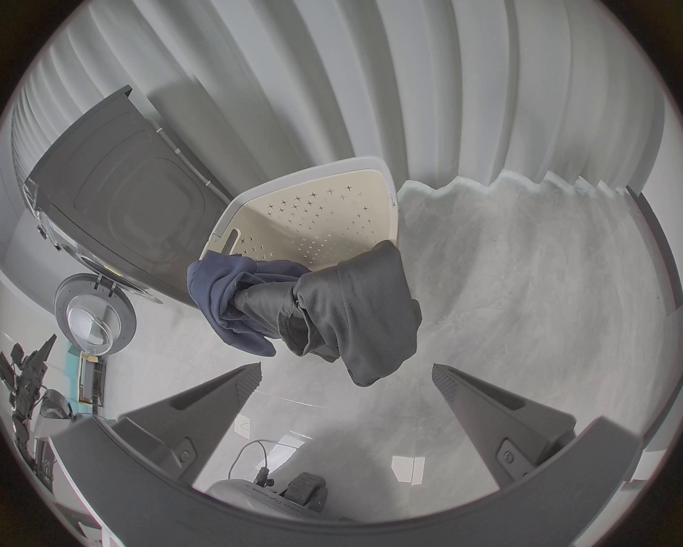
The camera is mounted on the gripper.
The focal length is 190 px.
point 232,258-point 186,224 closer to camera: point 232,258
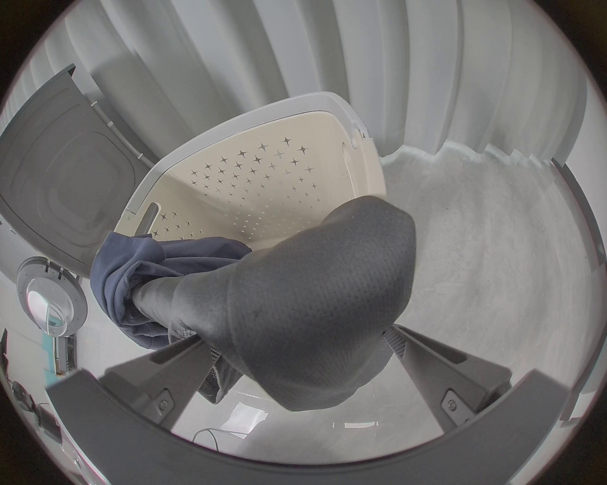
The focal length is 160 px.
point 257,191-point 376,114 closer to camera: point 257,191
